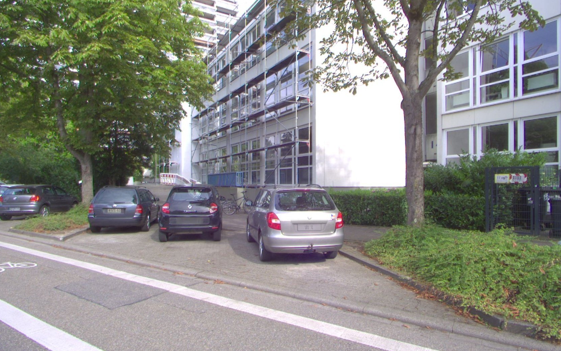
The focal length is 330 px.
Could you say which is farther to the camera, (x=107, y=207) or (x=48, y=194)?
(x=48, y=194)

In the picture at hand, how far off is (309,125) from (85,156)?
1001 centimetres

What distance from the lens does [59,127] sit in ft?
45.3

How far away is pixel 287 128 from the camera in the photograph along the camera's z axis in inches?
694

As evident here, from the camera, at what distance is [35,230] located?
10.1 meters

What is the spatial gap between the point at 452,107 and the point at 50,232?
18.7m

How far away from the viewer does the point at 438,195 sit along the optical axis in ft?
34.8

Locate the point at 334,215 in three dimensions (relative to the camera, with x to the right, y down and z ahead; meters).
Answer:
(1.04, 0.73, 6.22)

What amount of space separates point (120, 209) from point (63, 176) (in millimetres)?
17701

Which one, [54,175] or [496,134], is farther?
[54,175]

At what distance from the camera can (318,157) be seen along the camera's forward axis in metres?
15.4

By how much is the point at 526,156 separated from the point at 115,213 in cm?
1395

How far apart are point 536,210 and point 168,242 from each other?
9.97 meters

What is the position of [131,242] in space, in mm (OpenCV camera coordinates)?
(-3935, 1706, 8740)

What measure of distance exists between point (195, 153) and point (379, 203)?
2291 cm

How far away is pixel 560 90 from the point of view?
12.9 metres

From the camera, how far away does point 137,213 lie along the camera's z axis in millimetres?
10180

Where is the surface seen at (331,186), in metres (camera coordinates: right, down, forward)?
(2.44, 0.49, 15.71)

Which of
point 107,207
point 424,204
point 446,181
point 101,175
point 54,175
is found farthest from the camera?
point 54,175

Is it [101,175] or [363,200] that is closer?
[363,200]

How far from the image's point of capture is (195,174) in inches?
1220

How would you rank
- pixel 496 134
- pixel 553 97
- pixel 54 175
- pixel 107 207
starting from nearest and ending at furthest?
pixel 107 207, pixel 553 97, pixel 496 134, pixel 54 175

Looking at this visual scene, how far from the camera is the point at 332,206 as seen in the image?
6253mm
